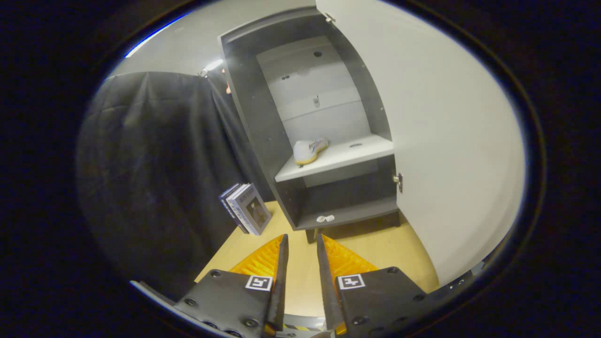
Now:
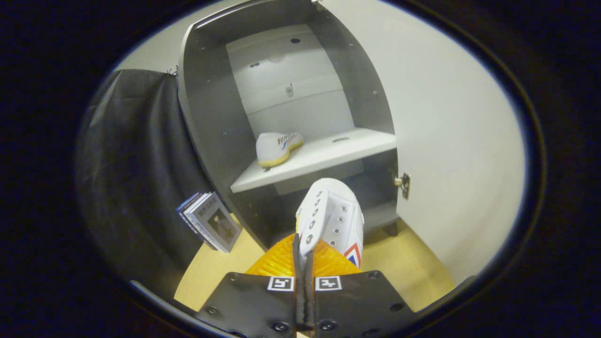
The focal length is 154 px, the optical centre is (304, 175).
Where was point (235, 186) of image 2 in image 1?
[278, 177]
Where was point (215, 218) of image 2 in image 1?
[252, 204]
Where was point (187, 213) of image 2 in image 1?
[229, 199]
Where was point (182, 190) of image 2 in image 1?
[220, 182]
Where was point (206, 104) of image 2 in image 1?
[254, 117]
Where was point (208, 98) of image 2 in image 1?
[255, 112]
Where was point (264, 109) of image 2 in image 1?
[296, 116]
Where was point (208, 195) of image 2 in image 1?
[247, 185]
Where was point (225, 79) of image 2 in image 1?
[261, 89]
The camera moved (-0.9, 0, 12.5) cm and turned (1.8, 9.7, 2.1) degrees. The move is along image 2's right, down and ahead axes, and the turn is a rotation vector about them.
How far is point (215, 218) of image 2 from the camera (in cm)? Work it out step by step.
Match in image 1: (252, 204)
Lens distortion: too large to triangulate
Estimated depth ≈ 49.3 cm
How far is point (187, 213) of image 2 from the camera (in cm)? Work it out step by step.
Match in image 1: (229, 199)
Lens distortion: too large to triangulate
Estimated depth ≈ 40.1 cm
